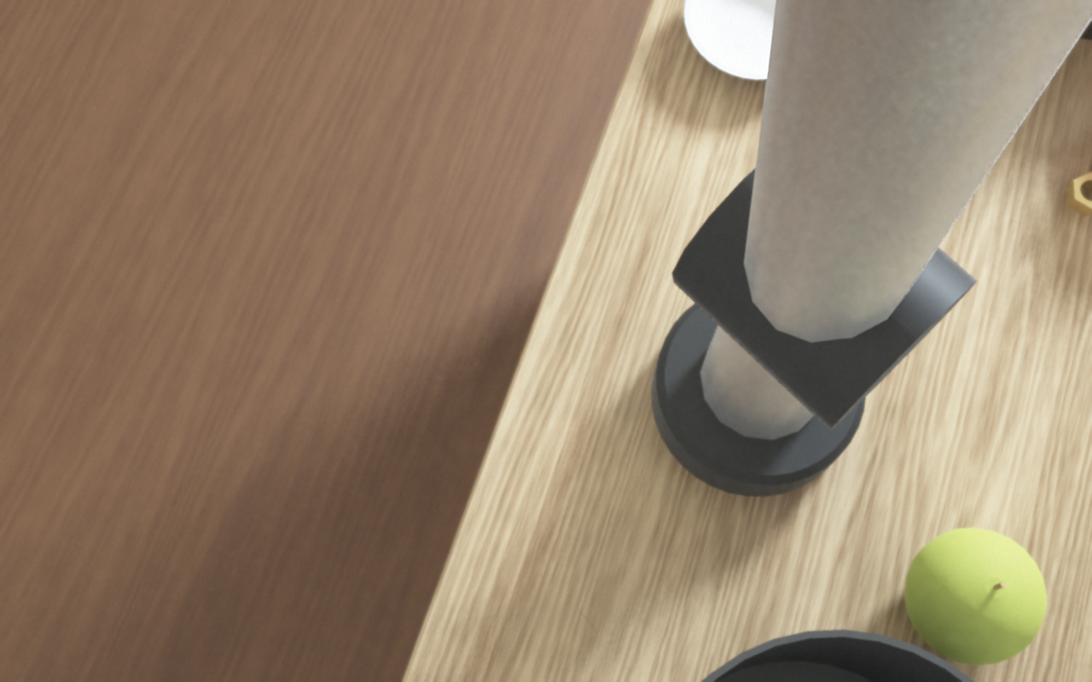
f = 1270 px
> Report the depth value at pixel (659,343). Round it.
0.66 m.
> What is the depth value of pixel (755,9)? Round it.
0.72 m.
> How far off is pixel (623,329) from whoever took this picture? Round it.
0.66 m.
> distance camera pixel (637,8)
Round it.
1.67 m.
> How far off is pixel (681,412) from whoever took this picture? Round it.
0.61 m.
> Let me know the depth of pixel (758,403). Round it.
0.56 m.
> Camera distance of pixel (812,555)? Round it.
0.63 m.
